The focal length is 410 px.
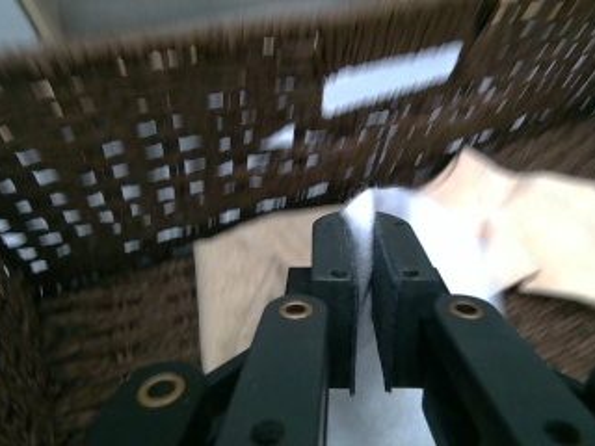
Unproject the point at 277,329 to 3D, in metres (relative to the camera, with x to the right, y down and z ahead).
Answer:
(-0.003, 0.018, 0.067)

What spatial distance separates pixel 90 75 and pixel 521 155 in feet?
0.803

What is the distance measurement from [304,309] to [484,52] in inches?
7.20

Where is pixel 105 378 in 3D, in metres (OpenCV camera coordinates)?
(-0.083, 0.067, 0.178)

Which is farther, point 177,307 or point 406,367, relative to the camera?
point 177,307

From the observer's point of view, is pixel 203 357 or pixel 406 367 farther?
pixel 203 357

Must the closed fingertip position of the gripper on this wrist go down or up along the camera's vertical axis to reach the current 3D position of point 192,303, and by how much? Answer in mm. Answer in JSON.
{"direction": "down", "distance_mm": 31}

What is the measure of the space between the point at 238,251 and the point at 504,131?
0.617 feet

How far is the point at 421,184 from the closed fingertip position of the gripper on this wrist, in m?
0.143

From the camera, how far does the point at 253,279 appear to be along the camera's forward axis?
188mm

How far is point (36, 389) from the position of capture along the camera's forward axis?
161 millimetres

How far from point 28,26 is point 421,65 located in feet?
4.377

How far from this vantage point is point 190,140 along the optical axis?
16.7 cm

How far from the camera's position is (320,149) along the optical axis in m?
0.199

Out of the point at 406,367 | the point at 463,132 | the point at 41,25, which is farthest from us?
the point at 41,25

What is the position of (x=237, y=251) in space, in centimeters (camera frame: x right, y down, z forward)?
(-2.9, 1.4, 19.6)

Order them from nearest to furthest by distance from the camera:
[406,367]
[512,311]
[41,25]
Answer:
[406,367] → [512,311] → [41,25]

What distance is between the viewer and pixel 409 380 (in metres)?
0.081

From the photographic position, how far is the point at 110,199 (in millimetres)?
174

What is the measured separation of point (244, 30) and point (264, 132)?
46 mm

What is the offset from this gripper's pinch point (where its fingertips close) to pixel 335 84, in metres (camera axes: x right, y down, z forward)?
(0.002, -0.068, 0.062)

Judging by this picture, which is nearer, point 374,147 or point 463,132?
point 374,147

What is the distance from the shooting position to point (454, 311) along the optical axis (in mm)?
71

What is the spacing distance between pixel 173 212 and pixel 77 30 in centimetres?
152.0

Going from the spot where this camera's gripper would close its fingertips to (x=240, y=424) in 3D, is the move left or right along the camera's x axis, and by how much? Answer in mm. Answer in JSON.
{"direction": "left", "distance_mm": 22}

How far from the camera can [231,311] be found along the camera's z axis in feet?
0.593

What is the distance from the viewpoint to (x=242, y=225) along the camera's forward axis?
0.212 m
